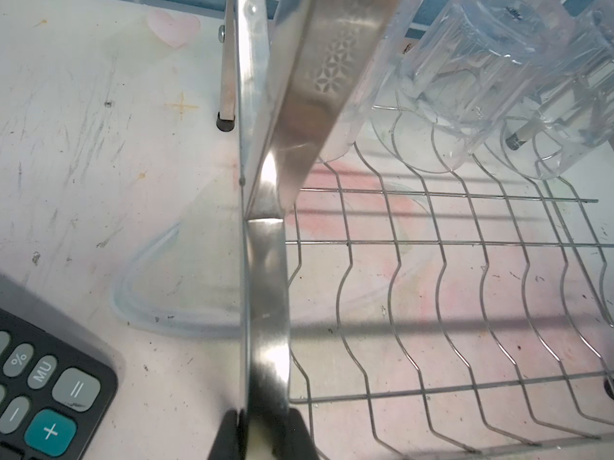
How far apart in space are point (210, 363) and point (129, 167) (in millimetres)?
155

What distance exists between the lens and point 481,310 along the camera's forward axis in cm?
28.6

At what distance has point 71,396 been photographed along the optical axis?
0.534 ft

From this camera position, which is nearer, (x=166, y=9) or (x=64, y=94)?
(x=64, y=94)

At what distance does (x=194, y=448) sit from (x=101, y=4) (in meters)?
0.38

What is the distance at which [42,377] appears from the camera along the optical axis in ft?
0.52

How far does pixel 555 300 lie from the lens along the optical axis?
315 mm

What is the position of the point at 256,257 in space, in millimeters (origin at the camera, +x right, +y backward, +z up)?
(-13, -78, -6)

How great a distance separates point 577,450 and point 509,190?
0.20 metres

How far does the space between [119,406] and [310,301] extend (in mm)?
140

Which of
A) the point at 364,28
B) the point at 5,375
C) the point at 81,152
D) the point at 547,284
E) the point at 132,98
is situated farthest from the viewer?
the point at 547,284

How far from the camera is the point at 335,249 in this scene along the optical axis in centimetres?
26.7

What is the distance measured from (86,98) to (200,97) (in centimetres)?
9.6

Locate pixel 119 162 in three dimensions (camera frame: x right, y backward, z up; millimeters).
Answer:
(-151, -241, 50)

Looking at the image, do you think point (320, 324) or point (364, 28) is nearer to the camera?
point (364, 28)

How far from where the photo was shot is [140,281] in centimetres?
21.2

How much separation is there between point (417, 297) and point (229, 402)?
0.16m

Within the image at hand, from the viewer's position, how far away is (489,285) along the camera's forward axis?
298 millimetres

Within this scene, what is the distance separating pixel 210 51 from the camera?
0.31 meters

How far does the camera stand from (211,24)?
328 millimetres

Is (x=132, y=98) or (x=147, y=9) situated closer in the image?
(x=132, y=98)

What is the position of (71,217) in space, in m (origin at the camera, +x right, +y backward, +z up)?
(-0.172, -0.214, 0.009)

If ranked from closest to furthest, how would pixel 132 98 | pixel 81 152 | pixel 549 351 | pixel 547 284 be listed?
pixel 81 152 → pixel 132 98 → pixel 549 351 → pixel 547 284
